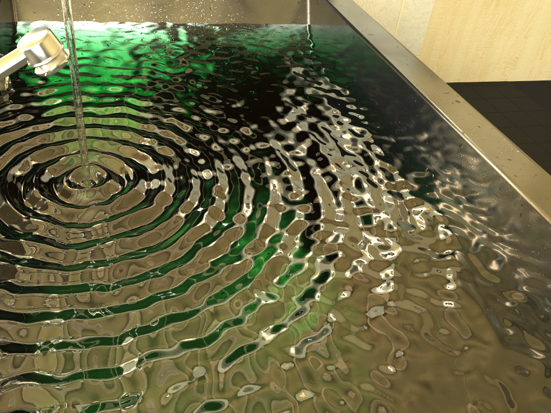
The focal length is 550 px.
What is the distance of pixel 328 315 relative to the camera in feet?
2.67

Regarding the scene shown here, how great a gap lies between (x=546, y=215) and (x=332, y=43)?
36.7 inches

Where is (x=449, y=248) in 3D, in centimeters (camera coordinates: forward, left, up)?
(97, -31, -7)

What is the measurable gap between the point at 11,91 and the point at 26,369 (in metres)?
0.75

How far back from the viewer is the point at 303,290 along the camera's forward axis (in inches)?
33.6

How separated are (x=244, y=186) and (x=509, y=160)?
0.50 m

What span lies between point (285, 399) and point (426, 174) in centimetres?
63

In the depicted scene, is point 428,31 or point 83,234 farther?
point 428,31

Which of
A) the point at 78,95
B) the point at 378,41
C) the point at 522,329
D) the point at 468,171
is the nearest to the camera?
the point at 522,329

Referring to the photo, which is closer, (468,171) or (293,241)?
(293,241)

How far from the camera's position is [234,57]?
1512 mm

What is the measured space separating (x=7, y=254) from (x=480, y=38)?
9.32 ft

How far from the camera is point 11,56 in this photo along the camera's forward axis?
0.69 metres

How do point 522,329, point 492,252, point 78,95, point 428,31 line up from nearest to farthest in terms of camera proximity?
point 522,329 → point 78,95 → point 492,252 → point 428,31

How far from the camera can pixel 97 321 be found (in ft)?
2.50

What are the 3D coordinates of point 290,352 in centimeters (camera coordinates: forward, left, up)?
(76, -2, -20)

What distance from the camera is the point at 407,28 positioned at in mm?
2467

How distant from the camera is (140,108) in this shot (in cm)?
125

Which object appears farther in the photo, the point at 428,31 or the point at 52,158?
the point at 428,31

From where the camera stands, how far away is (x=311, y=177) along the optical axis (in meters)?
1.10

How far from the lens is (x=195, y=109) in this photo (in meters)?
1.27

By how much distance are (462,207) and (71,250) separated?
2.37ft

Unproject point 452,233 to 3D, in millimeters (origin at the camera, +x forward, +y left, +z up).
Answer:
(996, -324, -50)
